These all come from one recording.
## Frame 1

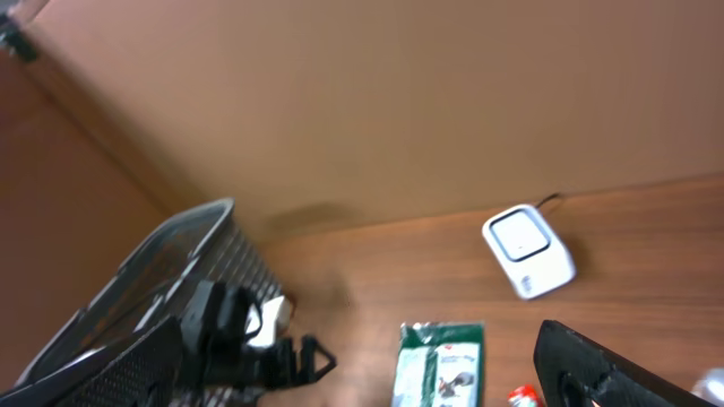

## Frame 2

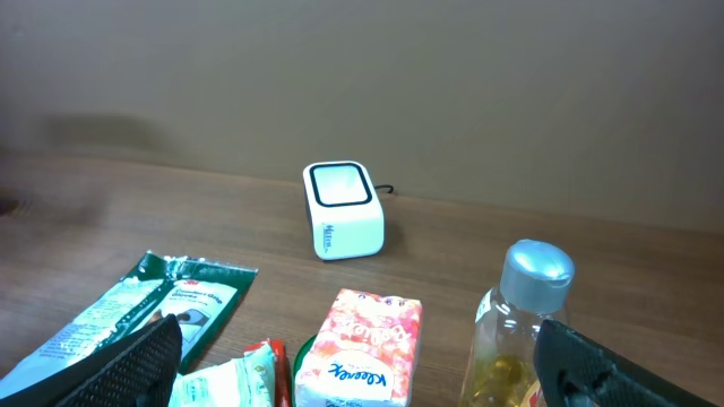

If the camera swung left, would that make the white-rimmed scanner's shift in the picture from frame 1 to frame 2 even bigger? no
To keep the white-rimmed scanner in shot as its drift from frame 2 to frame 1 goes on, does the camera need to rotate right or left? right
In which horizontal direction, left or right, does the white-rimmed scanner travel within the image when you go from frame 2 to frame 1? right
